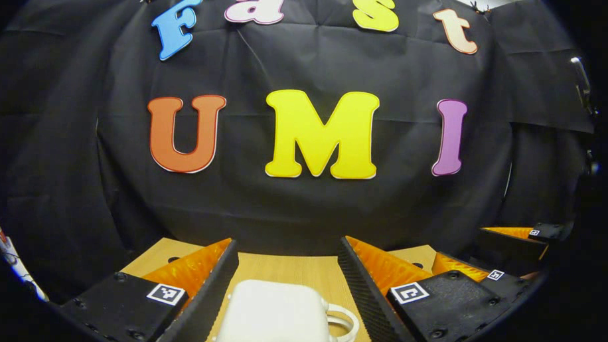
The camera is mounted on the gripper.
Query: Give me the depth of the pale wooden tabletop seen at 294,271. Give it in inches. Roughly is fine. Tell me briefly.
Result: 25 in, roughly.
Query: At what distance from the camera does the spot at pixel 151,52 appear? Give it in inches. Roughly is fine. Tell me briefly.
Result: About 20 in.
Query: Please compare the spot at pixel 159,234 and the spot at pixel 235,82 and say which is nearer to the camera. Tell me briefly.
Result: The spot at pixel 235,82.
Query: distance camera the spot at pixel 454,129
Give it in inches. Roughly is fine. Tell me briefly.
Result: 23 in from the camera.
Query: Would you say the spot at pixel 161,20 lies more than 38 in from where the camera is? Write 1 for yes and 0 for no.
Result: 0
